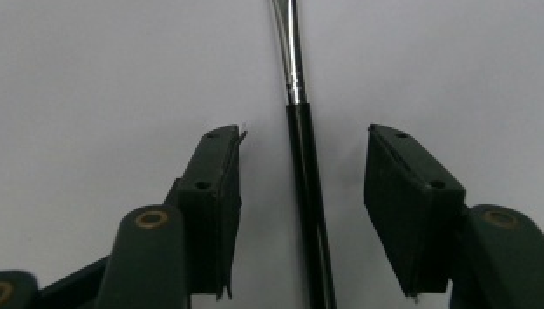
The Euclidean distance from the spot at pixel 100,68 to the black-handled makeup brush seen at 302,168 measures 2.7 in.
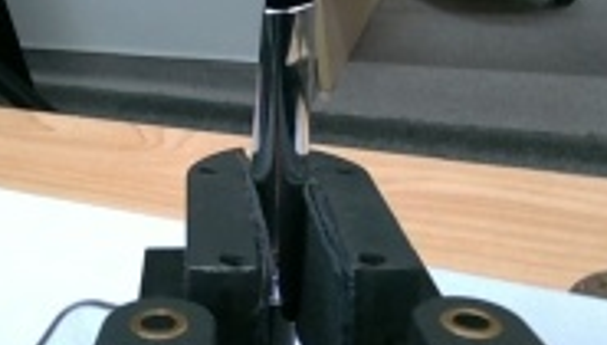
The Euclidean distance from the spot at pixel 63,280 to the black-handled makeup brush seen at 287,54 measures 9.9 in.
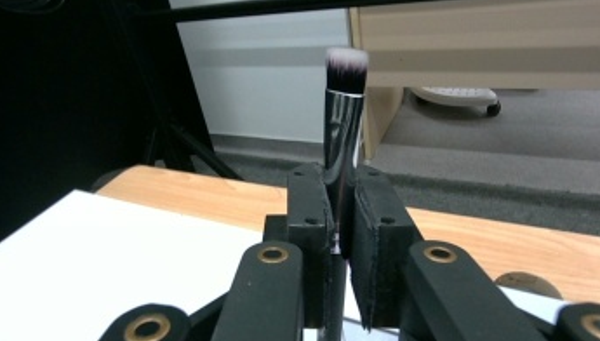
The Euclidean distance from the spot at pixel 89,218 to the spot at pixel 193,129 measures 43.6 in.
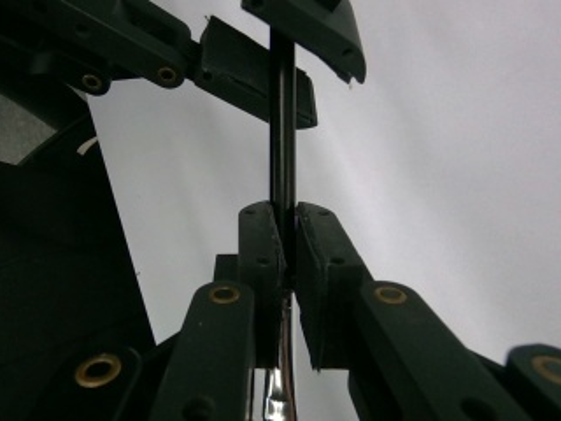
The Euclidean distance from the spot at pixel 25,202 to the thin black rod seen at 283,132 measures 9.0 in.
